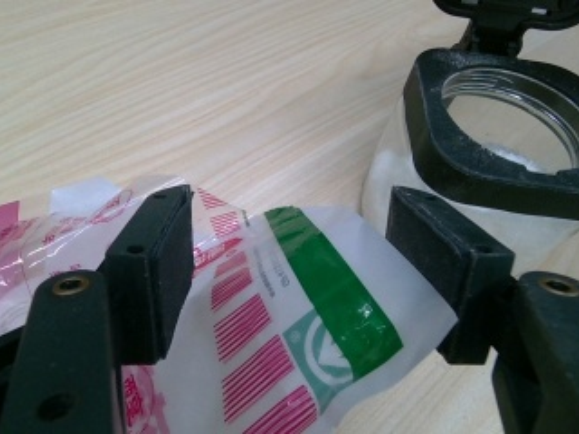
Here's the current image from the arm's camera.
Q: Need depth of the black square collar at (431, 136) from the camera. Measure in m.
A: 0.135 m
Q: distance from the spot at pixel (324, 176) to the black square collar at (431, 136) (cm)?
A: 9.9 cm
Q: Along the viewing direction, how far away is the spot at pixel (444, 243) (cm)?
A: 8.2 cm
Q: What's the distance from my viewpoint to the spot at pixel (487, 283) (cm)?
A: 7.8 cm
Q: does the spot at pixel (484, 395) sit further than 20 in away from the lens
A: Nope
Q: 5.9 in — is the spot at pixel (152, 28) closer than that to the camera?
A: Nope
